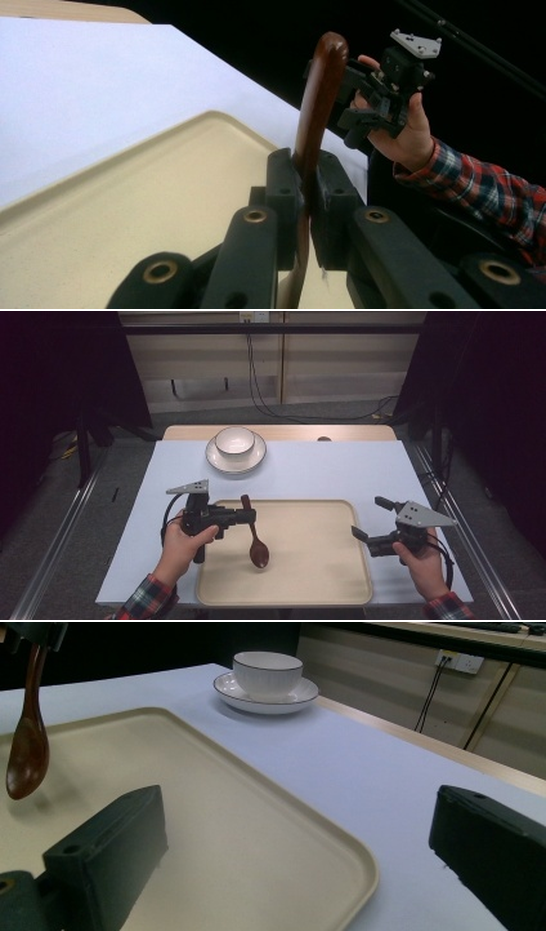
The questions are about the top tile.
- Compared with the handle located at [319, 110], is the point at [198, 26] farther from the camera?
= yes
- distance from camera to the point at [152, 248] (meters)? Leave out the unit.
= 0.198
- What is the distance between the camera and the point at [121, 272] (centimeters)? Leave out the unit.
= 17.6
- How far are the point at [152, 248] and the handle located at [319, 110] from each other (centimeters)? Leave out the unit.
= 17.3
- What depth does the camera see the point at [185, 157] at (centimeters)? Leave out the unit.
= 29.0
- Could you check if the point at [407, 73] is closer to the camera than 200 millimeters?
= no
